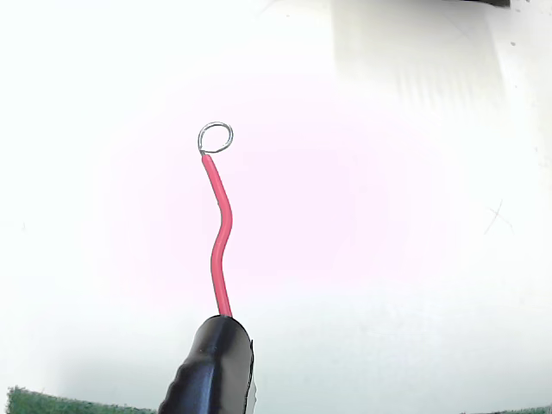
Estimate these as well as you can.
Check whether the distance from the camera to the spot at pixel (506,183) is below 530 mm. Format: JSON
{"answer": true}
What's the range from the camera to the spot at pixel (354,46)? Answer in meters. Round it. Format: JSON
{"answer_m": 0.30}
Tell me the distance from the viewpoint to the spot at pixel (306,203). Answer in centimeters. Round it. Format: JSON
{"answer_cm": 26}
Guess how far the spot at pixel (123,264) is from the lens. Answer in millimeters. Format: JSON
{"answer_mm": 249}
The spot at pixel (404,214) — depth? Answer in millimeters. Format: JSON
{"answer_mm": 260}
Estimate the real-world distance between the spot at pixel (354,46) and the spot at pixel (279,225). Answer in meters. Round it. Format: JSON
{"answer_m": 0.11}
